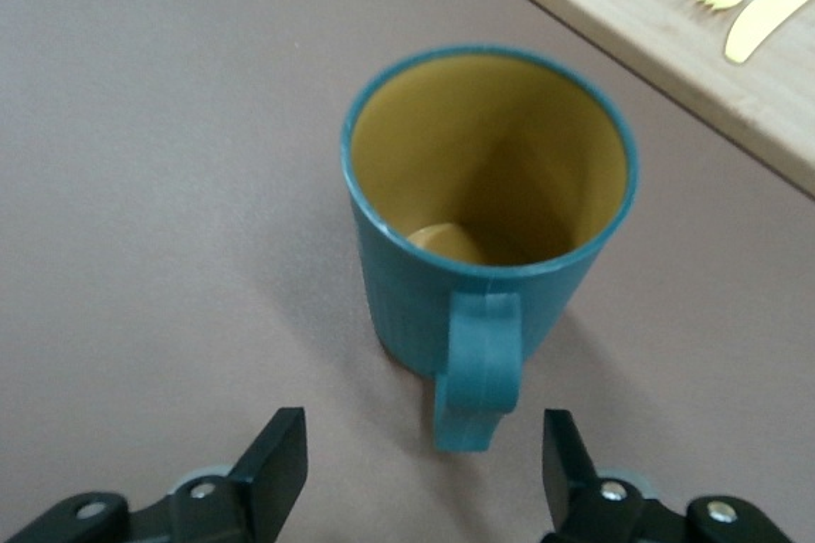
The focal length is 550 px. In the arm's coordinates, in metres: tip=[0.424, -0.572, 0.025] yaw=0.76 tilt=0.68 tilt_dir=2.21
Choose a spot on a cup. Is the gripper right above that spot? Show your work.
Cup: at (489, 163)
Going straight down, the gripper lands at: (420, 474)
Offset right in the image: about 0.021 m
Offset up in the image: about 0.095 m
Image right, in the arm's axes = (cos(yaw), sin(yaw)) = (cos(0.76), sin(0.76)) = (0.725, 0.689)
Image up, in the arm's axes = (-sin(yaw), cos(yaw)) = (-0.689, 0.725)
Move = offset right * image right + offset up * image up = 0.021 * (0.725, 0.689) + 0.095 * (-0.689, 0.725) = (-0.050, 0.083) m
Goal = tip + move = (0.424, -0.572) + (-0.050, 0.083) = (0.374, -0.489) m
Length of the move = sqrt((-0.050)^2 + 0.083^2) = 0.097 m
Lined up (within 0.02 m)? 0.097 >= 0.02, so no
